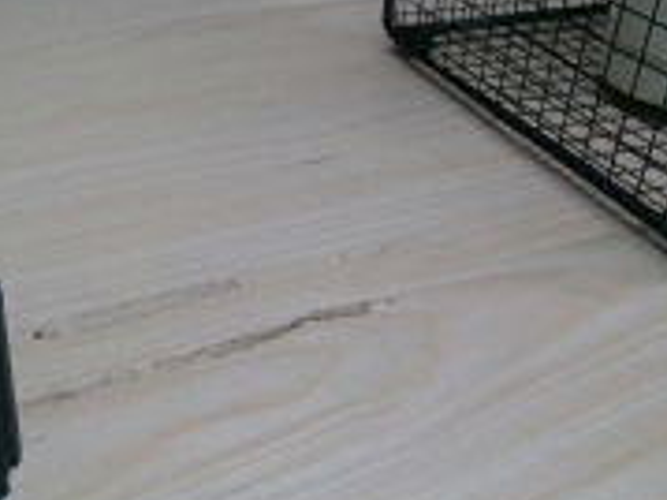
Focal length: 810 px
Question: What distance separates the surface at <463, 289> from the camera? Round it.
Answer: 24 cm

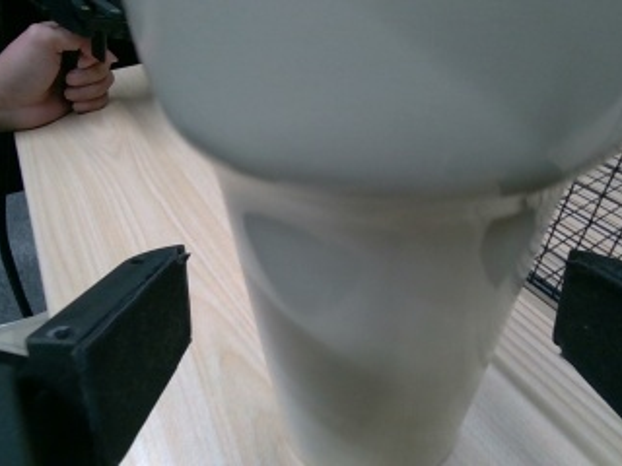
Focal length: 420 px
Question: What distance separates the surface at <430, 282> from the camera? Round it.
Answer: 8 cm

